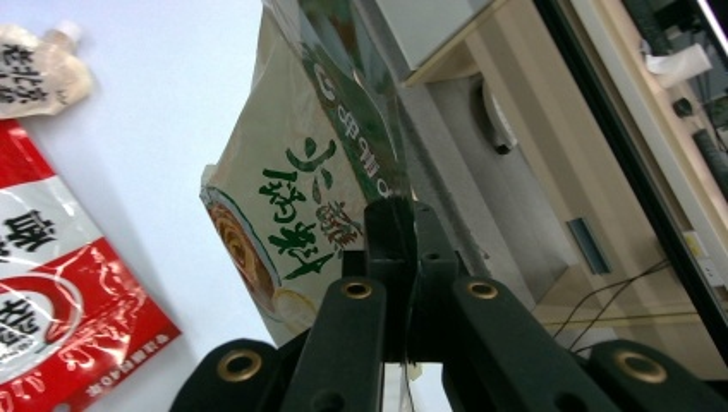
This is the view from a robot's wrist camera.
The range from the camera to the surface at x=442, y=213 is 1.48 m.
Of the surface at x=442, y=110 and the surface at x=399, y=268, the one nearer the lens is the surface at x=399, y=268.
Looking through the camera, the surface at x=150, y=181 is about 0.33 m away.
The depth at the surface at x=488, y=249 is 1.57 m.
The surface at x=723, y=151 has a depth from the camera of 1.20 m.
